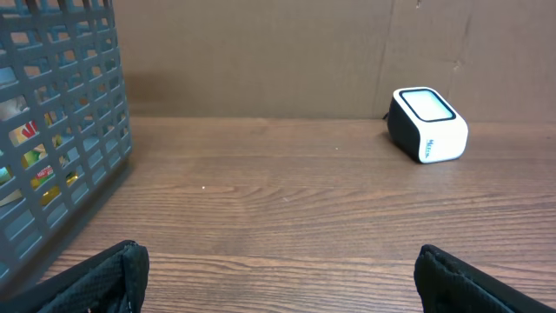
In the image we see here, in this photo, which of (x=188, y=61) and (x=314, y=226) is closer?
(x=314, y=226)

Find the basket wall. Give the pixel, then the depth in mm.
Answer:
[60, 130], 267 mm

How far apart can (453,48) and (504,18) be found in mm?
90

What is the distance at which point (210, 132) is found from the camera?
563mm

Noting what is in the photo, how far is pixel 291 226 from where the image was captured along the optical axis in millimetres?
338

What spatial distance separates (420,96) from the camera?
0.484 m

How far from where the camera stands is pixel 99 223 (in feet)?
1.122

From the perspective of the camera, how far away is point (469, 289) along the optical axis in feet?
0.229

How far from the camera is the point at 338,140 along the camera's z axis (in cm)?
52.9

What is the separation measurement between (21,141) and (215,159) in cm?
26.1

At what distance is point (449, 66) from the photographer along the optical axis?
0.553 m

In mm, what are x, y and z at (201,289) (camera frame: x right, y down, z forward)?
(-73, 126, 266)

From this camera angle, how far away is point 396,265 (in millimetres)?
289

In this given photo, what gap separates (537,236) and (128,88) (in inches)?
29.24

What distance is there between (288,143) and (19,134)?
1.215ft

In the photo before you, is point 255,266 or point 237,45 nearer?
point 255,266

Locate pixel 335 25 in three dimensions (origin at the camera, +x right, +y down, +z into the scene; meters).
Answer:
(0.108, -0.249, 0.531)

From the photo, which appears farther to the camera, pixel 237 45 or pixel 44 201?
pixel 237 45
